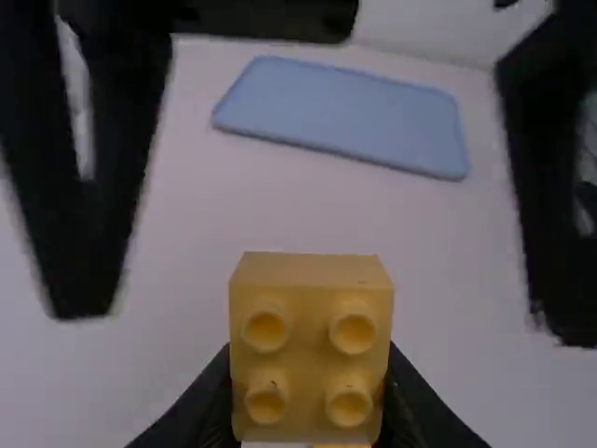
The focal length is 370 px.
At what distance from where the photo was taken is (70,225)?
69 mm

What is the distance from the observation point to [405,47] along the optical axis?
829 mm

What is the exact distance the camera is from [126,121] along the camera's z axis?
0.273 feet

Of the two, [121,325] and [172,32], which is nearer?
[172,32]

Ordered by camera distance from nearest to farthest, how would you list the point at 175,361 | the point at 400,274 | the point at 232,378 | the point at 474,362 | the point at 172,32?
the point at 232,378
the point at 172,32
the point at 175,361
the point at 474,362
the point at 400,274

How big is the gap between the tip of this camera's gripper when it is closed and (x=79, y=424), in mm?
248

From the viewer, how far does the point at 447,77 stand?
77.5 centimetres

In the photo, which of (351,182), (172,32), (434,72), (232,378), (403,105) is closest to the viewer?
(232,378)

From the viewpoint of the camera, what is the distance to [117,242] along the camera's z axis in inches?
3.04

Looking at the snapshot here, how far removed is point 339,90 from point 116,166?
0.63m

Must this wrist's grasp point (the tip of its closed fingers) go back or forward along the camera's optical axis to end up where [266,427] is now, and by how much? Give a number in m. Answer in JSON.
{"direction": "back", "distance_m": 0.020}

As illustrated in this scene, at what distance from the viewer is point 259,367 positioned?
0.235 ft

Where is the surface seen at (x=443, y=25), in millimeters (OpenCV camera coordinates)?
(297, -438, 782)

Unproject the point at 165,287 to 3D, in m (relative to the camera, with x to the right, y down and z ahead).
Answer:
(-0.131, 0.055, 0.339)

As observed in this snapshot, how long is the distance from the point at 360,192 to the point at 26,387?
0.38m

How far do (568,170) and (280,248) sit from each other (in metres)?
0.32

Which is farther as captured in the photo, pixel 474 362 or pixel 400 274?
pixel 400 274

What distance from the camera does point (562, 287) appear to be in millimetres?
70

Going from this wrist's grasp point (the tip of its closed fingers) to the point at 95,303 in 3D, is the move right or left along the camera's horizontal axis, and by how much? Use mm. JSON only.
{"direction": "left", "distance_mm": 43}

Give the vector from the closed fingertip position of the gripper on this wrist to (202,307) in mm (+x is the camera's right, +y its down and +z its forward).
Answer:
(-94, 38, 234)

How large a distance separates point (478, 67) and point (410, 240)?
0.62 meters

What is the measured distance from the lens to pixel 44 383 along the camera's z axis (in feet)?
0.88

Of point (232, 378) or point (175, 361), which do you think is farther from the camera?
point (175, 361)

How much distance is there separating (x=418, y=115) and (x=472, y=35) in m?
0.32

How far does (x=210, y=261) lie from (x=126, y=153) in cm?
29.4

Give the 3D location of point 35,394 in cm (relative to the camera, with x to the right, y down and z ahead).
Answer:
(-19.7, 12.1, 26.3)

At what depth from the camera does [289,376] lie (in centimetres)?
7.2
